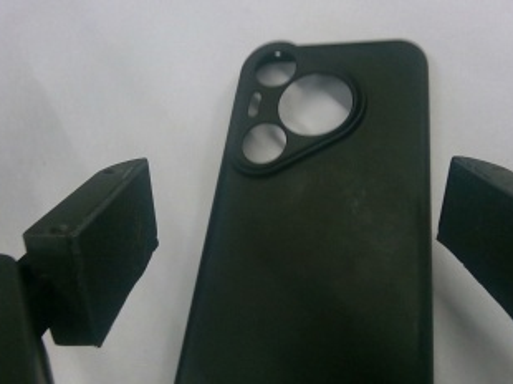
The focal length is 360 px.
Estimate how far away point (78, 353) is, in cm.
13.2
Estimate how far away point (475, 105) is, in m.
0.14
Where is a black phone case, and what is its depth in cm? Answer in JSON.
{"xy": [310, 310], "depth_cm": 9.9}
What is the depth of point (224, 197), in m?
0.13
